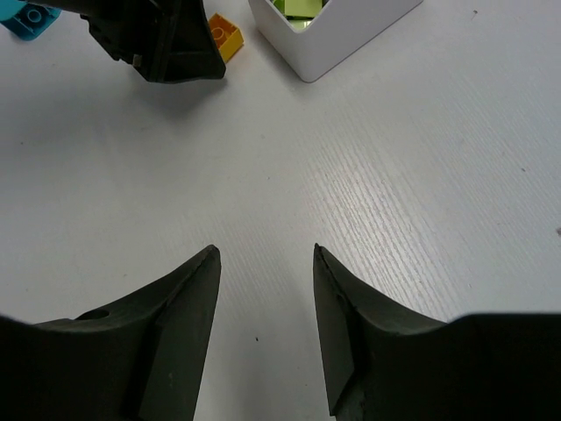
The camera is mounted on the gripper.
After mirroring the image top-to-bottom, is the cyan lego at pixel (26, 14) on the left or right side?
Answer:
Left.
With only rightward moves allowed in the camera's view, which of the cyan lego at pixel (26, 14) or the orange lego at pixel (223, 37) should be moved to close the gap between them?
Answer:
The cyan lego.
